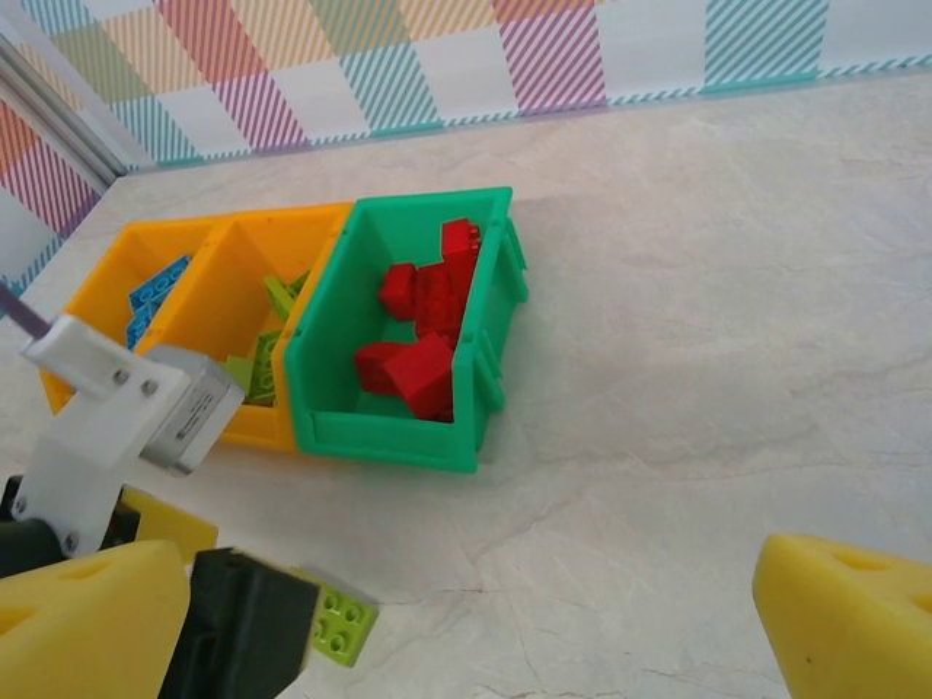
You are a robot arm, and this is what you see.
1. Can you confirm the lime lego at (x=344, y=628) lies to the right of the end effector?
no
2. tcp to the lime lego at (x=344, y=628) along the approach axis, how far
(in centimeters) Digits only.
14.4
